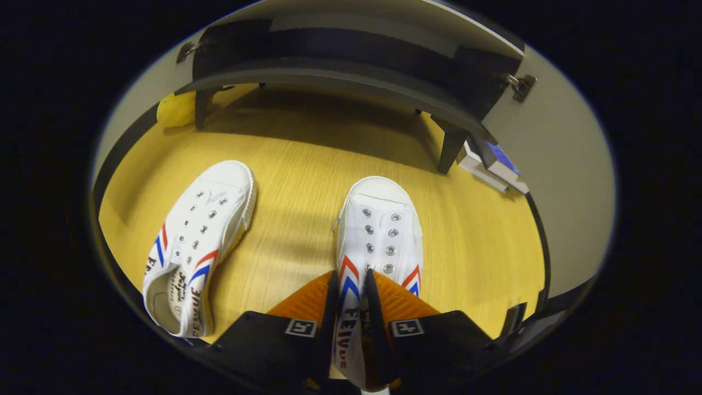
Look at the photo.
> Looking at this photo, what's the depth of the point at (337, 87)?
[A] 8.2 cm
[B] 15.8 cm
[B] 15.8 cm
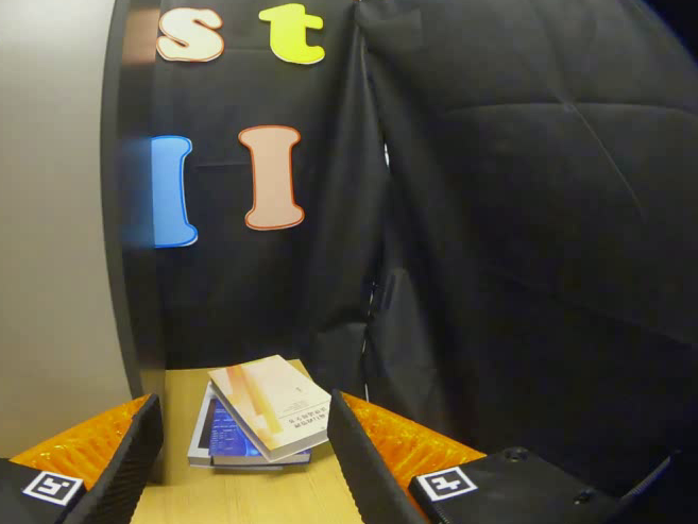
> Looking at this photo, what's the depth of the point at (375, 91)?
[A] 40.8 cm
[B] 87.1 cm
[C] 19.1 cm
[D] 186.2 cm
[B] 87.1 cm
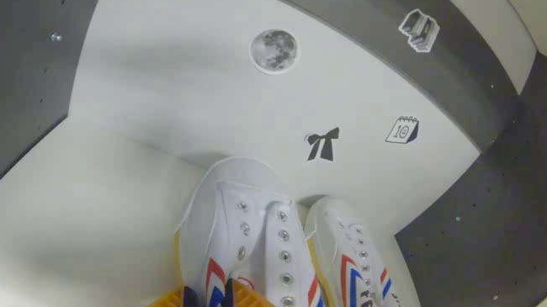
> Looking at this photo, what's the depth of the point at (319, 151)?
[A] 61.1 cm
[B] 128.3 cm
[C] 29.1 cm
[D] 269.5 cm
[C] 29.1 cm
